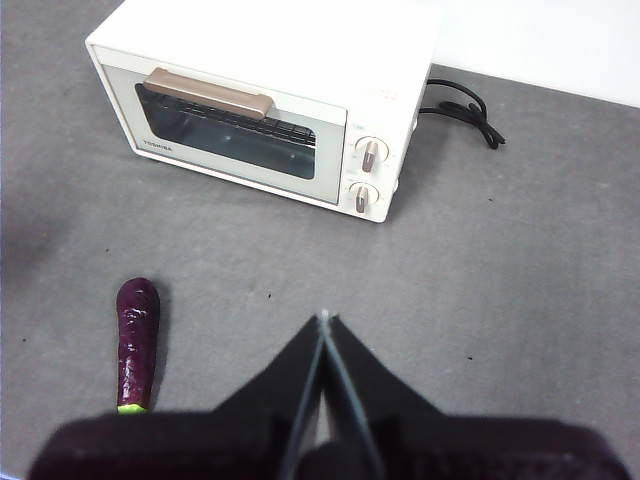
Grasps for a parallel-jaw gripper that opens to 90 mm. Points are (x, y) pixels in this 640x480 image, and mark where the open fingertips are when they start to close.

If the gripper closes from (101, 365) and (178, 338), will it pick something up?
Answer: Yes

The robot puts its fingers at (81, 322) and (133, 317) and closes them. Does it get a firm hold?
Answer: No

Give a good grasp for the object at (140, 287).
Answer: [[114, 348], [168, 338]]

